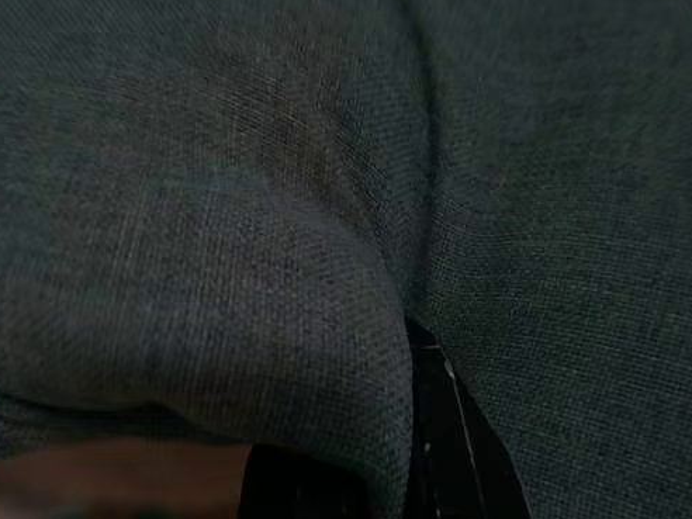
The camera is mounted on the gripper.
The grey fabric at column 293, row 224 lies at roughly 2.6 in from the camera.
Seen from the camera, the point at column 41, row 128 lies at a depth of 2.7 in.
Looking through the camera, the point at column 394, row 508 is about 2.5 in away.
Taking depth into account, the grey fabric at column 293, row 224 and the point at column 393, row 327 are 0.6 in apart.
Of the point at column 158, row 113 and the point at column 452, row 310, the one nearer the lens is the point at column 158, row 113.
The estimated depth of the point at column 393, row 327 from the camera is 2.6 in.
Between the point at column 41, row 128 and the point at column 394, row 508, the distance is 2.4 in.
